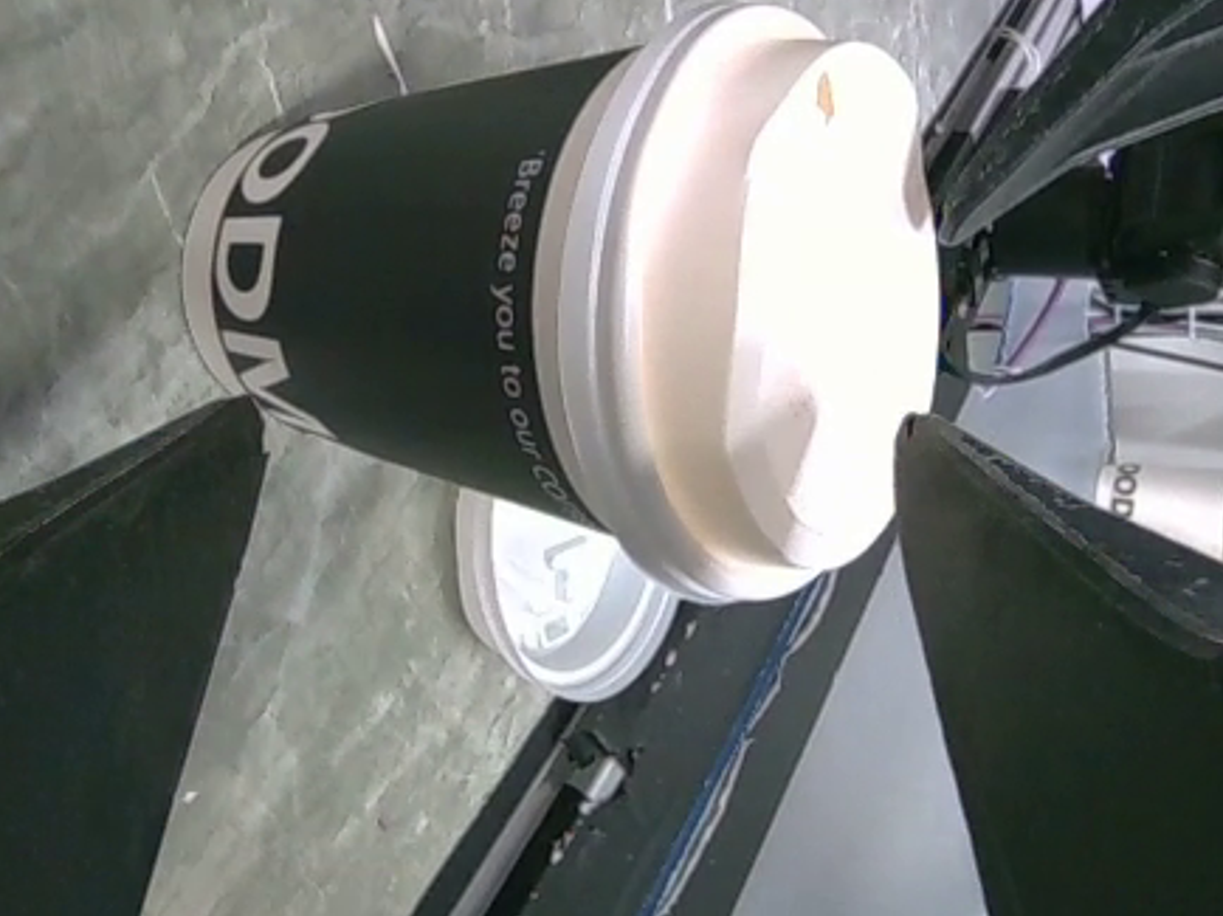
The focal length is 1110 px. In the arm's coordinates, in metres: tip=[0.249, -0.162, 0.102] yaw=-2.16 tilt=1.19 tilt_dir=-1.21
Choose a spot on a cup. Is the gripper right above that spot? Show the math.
Cup: at (615, 294)
Going straight down, the gripper lands at: (572, 434)
Error right in the picture: about -0.009 m, ignoring height (the point only appears right of the landing spot because of the viewpoint)
Error up in the picture: about 0.019 m
Picture right, in the arm's axes = (cos(yaw), sin(yaw)) = (cos(-2.16), sin(-2.16)) = (-0.556, -0.831)
Picture up, in the arm's axes = (-sin(yaw), cos(yaw)) = (0.831, -0.556)
Move = error right * picture right + error up * picture up = -0.009 * (-0.556, -0.831) + 0.019 * (0.831, -0.556) = (0.021, -0.003) m
Target = tip + move = (0.249, -0.162) + (0.021, -0.003) = (0.270, -0.165) m
Distance to move = sqrt(0.021^2 + (-0.003)^2) = 0.021 m
Lined up (within 0.02 m)? 0.021 >= 0.02, so no
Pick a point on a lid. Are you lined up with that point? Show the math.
Lid: at (559, 604)
Going straight down, the gripper lands at: (572, 434)
Error right in the picture: about 0.109 m
Error up in the picture: about -0.066 m
Picture right, in the arm's axes = (cos(yaw), sin(yaw)) = (cos(-2.16), sin(-2.16)) = (-0.556, -0.831)
Picture up, in the arm's axes = (-sin(yaw), cos(yaw)) = (0.831, -0.556)
Move = error right * picture right + error up * picture up = 0.109 * (-0.556, -0.831) + (-0.066) * (0.831, -0.556) = (-0.115, -0.054) m
Target = tip + move = (0.249, -0.162) + (-0.115, -0.054) = (0.134, -0.216) m
Distance to move = sqrt((-0.115)^2 + (-0.054)^2) = 0.127 m
Lined up (within 0.02 m)? 0.127 >= 0.02, so no
